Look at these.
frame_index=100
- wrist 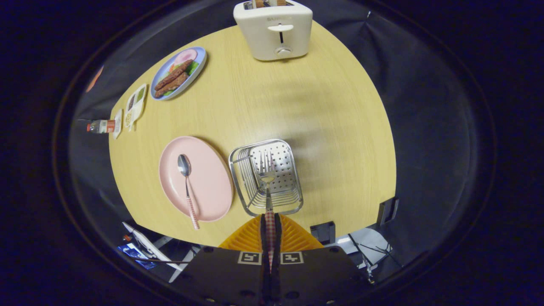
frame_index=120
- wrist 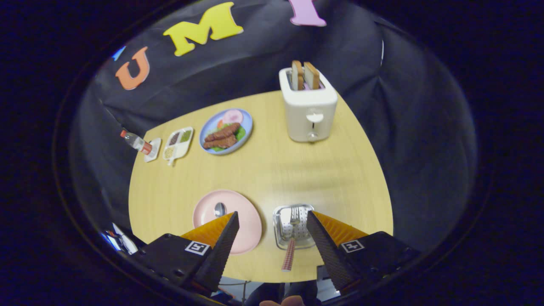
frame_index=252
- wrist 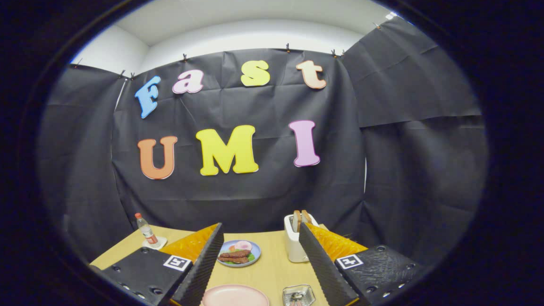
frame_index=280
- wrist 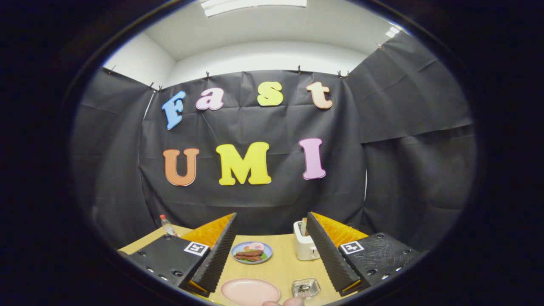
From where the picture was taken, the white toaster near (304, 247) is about 39.8 centimeters away.
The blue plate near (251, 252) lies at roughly 47.7 centimeters from the camera.
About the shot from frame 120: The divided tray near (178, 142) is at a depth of 44.9 centimeters.
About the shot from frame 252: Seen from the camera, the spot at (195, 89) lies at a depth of 84.2 centimeters.
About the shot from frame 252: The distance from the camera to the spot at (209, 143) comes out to 83.1 centimeters.
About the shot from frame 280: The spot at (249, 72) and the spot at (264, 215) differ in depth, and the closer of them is the spot at (264, 215).
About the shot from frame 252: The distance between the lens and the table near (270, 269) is 39.7 centimeters.
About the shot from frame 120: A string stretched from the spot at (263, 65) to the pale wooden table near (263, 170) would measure 52.4 centimeters.
